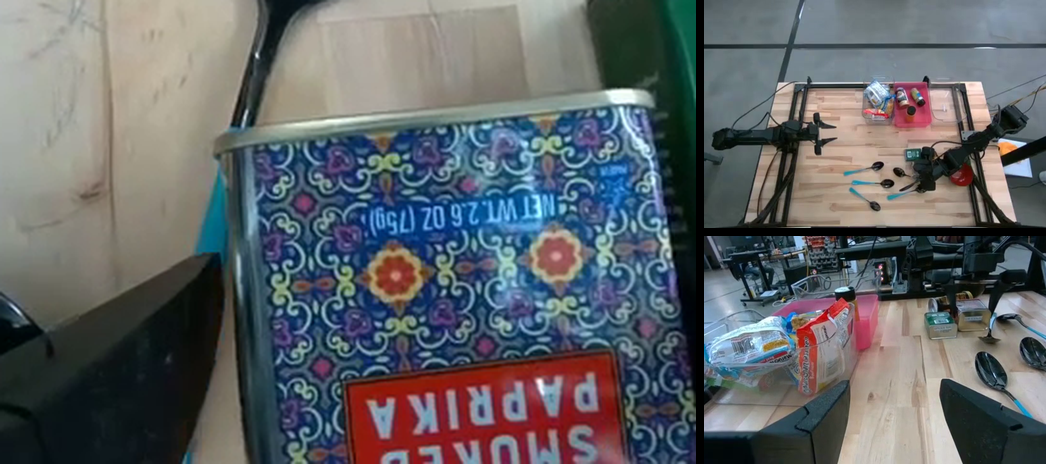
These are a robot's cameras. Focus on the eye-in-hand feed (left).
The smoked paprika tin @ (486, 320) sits 0.025 meters from the gripper's fingertips.
